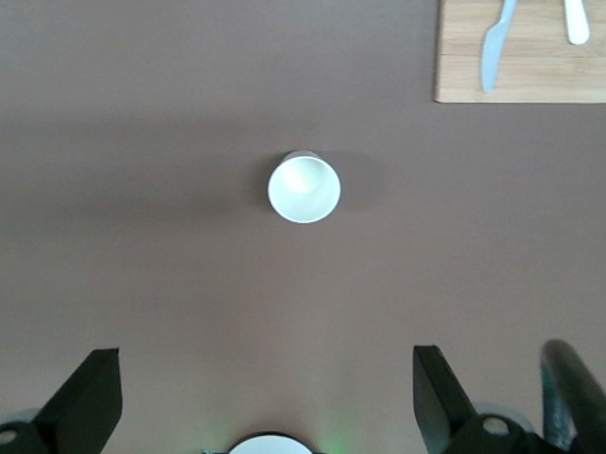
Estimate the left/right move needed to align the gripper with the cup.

Right by 2.0 centimetres

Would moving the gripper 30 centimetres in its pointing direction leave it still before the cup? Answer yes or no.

Yes

